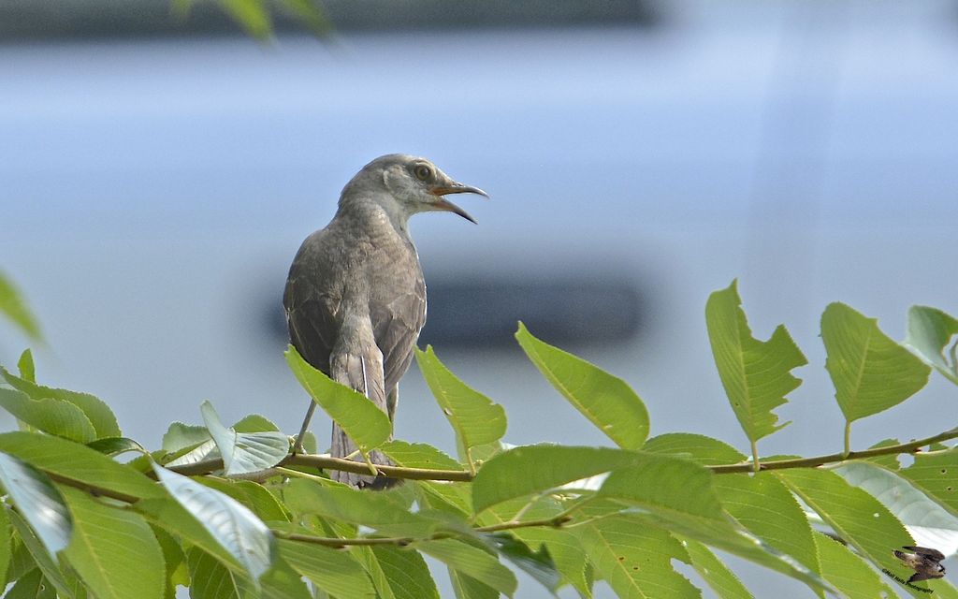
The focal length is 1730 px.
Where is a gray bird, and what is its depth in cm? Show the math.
Pixel: (366, 289)
Edges: (334, 479), (395, 154)
Apparent size = √((395 - 334)² + (479 - 154)²) = 331 px
Real size ≈ 18.5 cm
Distance = focal length · real size / apparent size = 1730 · 18.5 / 331 = 96.7 cm
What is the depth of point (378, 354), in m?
0.91
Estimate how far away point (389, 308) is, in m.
0.95
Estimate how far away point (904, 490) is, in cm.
57.2
